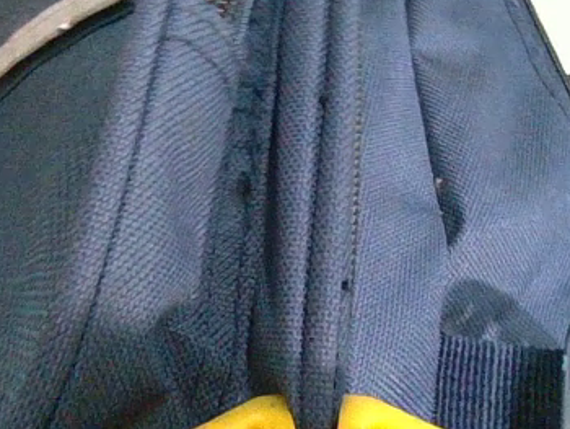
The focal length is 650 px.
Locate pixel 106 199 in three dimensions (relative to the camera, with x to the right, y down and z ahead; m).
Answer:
(-0.024, -0.002, 0.087)

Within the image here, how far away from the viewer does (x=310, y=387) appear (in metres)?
0.085

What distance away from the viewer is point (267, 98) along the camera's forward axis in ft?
0.333

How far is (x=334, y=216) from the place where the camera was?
9.0cm

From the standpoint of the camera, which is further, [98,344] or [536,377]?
[536,377]

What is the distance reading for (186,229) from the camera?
0.092 m

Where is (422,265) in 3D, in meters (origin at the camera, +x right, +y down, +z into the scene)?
(0.025, 0.009, 0.118)

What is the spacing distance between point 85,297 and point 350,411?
38 mm

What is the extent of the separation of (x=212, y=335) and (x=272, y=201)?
2.1 cm

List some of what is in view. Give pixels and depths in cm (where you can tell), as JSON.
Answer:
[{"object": "grey strip", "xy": [20, 54]}, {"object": "black strap", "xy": [492, 389], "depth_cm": 10.8}]

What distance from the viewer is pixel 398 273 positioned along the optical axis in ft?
0.370

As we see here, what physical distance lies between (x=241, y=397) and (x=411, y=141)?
0.064 m

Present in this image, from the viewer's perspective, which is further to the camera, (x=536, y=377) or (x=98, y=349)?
(x=536, y=377)

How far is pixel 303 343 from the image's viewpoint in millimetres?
87

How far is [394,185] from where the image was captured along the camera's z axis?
0.121 meters

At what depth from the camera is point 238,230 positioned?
97mm
